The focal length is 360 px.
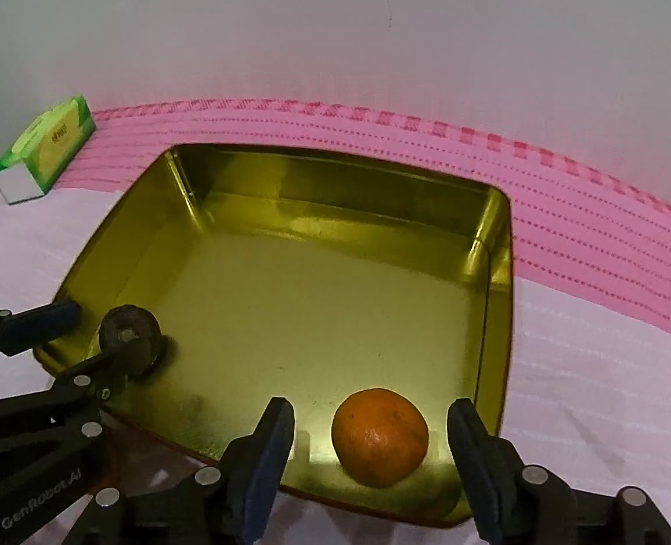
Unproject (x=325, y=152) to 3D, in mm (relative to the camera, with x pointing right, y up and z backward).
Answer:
(-7, 72, -206)

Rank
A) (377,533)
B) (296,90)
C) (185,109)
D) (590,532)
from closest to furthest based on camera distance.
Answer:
(590,532), (377,533), (296,90), (185,109)

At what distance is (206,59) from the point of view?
1.053 feet

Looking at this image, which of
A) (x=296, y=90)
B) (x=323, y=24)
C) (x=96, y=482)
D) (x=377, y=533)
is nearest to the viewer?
(x=96, y=482)

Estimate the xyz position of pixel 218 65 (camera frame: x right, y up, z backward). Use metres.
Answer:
(-0.129, 0.224, -0.323)

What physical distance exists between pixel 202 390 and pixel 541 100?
0.33 m

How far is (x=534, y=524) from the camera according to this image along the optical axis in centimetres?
5.1

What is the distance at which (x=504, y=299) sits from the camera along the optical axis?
0.486 ft

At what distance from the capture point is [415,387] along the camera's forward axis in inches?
6.61

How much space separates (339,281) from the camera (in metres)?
0.21

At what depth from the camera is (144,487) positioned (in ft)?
0.47

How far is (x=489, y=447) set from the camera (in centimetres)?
7.9

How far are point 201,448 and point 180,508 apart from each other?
10.7cm

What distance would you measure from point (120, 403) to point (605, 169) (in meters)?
0.42

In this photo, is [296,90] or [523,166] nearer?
[523,166]

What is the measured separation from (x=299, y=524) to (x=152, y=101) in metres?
0.47

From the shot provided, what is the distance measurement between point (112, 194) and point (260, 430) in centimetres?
29.3

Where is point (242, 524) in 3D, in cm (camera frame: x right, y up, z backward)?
(-2.2, -5.3, -6.2)

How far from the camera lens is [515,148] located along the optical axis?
27.6cm

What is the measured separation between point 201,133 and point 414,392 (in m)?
0.31

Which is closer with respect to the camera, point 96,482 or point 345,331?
point 96,482

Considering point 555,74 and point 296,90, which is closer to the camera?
point 555,74

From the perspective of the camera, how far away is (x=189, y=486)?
6.8cm
